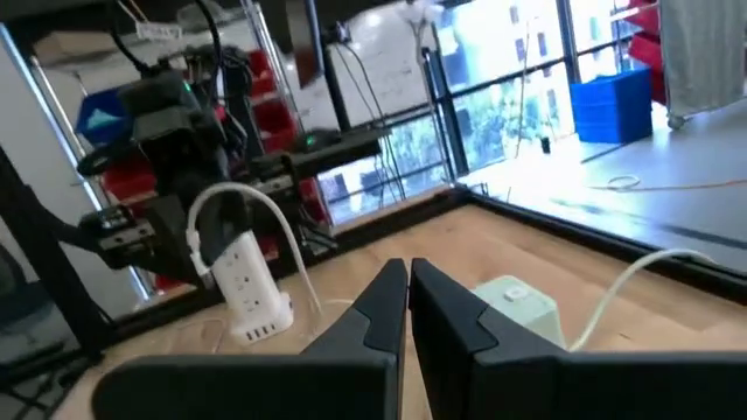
- As viewed from the wrist camera, by how much is the white power cube seen at x=260, y=305 above or below the gripper's line in cm? Just the number. Count up as positive.
= -24.4
- Along the hand's up/down axis, how far is the white charger block seen at x=511, y=296 from the gripper's pointing line in cm? Just the number. Count up as positive.
= -11.1
- Relative to my gripper, is the white charger block seen at x=511, y=296 on the left or the right?
= right
- Relative to the gripper, how far over to the left or right is the white power cube seen at x=260, y=305 in cm? Just the number. Use signs: + is right.
= -16.5
